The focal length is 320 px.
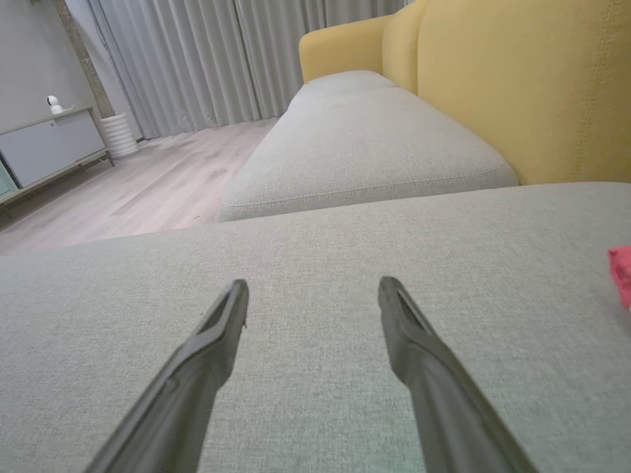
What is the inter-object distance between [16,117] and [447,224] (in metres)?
3.073

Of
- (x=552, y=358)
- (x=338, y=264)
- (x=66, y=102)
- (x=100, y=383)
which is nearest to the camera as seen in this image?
(x=552, y=358)

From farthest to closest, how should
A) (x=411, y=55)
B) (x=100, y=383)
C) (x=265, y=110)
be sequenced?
(x=265, y=110) > (x=411, y=55) > (x=100, y=383)

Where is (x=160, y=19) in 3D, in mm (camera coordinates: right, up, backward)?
(-1503, 2099, -3223)

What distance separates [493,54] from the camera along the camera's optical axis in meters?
0.684

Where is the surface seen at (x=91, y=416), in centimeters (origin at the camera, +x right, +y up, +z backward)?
(-14.1, -11.3, -18.9)

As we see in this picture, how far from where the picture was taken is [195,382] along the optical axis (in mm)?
69

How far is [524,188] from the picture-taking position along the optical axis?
1.349 feet

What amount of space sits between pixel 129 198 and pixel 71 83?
172.8 centimetres

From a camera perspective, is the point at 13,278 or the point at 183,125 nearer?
the point at 13,278

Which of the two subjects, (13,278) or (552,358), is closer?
(552,358)

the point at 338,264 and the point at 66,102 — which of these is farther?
the point at 66,102

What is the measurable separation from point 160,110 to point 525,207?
4045 millimetres

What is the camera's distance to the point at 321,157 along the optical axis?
2.194 ft

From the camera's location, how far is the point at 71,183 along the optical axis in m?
2.511

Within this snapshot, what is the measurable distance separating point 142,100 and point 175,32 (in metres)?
0.795

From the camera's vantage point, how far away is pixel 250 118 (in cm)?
361.7

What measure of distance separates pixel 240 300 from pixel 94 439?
16.8 centimetres

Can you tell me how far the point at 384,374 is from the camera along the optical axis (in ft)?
0.602

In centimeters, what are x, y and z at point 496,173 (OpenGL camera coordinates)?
(30.8, 10.7, -56.7)

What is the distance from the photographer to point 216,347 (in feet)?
0.253

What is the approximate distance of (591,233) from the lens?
283 millimetres

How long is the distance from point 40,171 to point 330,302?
2.635 m
